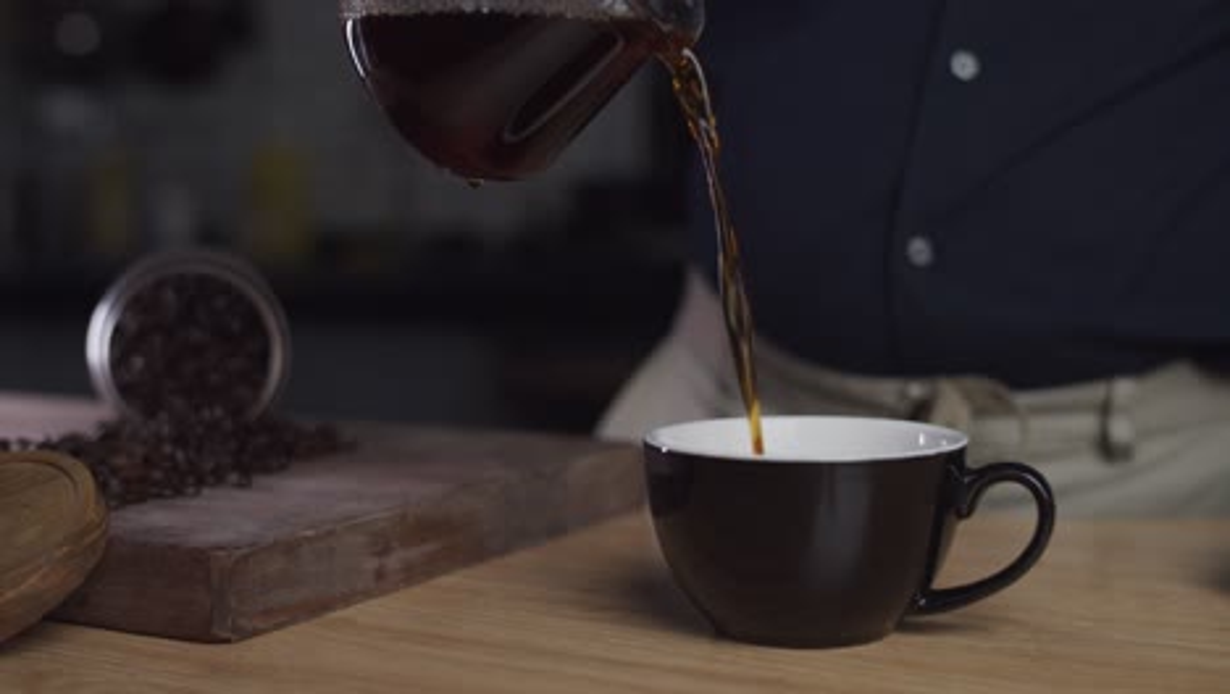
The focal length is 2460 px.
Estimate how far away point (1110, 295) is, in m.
1.164
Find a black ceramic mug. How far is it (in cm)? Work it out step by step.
Location: (823, 524)
Edges: (655, 519), (1049, 529)
Size in pixels = sqrt((1049 - 655)^2 + (529 - 519)^2) = 394 px
Physical size: about 13.1 cm
Depth = focal length * physical size / size in pixels = 2460 * 13.1 / 394 = 81.8 cm
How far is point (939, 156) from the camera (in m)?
1.159
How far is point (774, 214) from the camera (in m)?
1.216
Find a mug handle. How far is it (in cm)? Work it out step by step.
Location: (965, 508)
Edges: (947, 611), (1031, 469)
Size in pixels = sqrt((1031 - 947)^2 + (611 - 469)^2) = 165 px
Physical size: about 5.6 cm
Depth = focal length * physical size / size in pixels = 2460 * 5.6 / 165 = 83.5 cm
